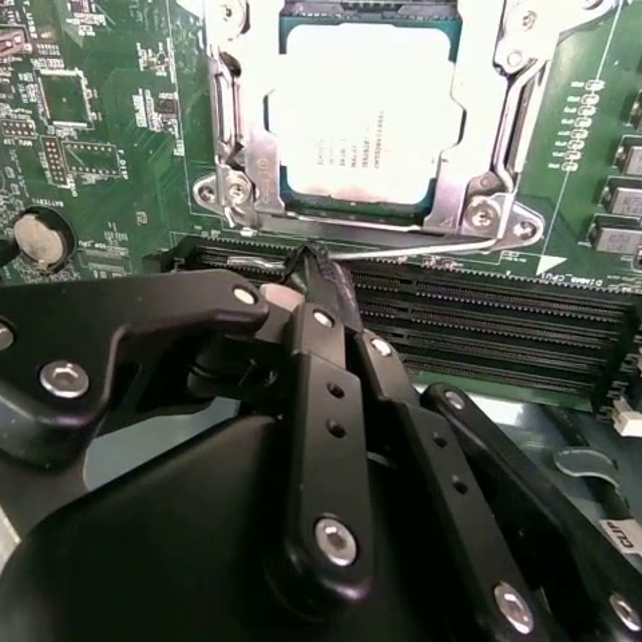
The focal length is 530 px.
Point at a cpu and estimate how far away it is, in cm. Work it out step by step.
Position in the image: (368, 113)
Opposite edges: (268, 103), (461, 120)
Apparent size = √((461 − 268)² + (120 − 103)²) = 194 px
True size ≈ 5.0 cm
Depth = focal length × true size ÷ apparent size = 530 × 5.0 ÷ 194 = 13.7 cm
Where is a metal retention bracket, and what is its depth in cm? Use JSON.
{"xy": [495, 149], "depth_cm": 13.2}
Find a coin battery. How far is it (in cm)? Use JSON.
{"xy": [42, 240], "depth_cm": 19.3}
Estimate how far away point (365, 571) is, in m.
0.06
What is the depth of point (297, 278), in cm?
14.7
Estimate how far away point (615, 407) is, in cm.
15.6
